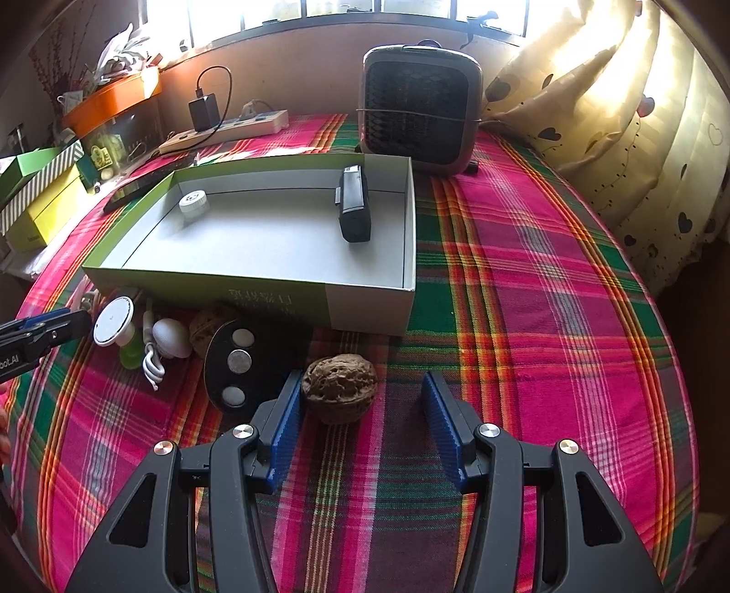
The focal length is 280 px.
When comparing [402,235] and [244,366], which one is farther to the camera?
[402,235]

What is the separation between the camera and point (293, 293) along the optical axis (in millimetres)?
124

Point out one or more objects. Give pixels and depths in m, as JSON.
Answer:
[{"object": "box", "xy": [365, 315], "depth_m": 0.130}]

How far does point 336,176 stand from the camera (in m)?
0.221

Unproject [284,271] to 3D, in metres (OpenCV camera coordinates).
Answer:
(-0.049, -0.022, 0.170)

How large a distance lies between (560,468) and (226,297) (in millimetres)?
155

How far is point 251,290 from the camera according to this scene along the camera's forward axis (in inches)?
4.96

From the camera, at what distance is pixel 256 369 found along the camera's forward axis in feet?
0.364

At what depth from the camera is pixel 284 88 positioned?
423mm

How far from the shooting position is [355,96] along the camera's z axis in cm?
42.7

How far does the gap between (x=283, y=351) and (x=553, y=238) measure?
23.0 cm

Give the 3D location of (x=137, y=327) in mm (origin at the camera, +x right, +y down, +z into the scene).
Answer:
(-132, 13, 125)

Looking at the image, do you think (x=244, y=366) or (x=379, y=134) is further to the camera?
(x=379, y=134)

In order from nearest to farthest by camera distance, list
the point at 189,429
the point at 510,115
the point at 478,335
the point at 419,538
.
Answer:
the point at 419,538 < the point at 189,429 < the point at 478,335 < the point at 510,115

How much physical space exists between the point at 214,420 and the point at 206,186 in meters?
0.230

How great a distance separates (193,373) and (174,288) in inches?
1.91

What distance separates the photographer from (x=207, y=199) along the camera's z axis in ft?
0.769

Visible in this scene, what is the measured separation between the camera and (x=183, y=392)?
0.120 m
